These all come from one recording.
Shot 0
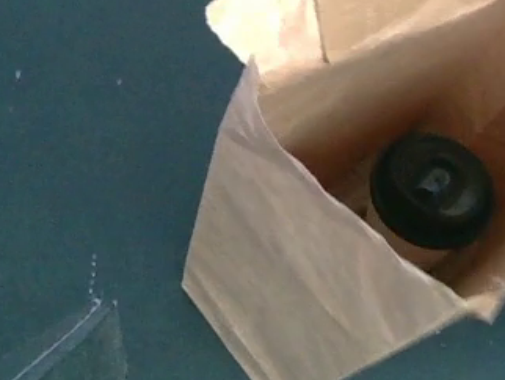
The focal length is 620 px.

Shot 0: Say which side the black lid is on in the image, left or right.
right
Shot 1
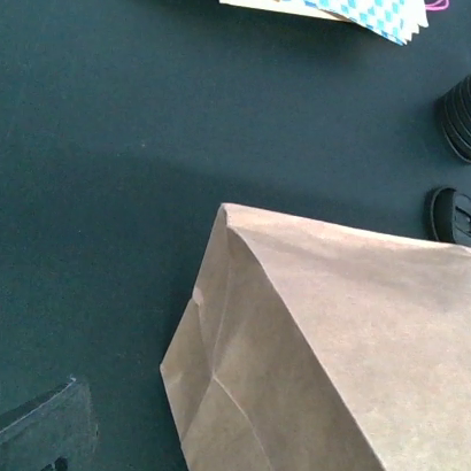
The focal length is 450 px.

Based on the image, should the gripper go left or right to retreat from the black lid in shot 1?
left
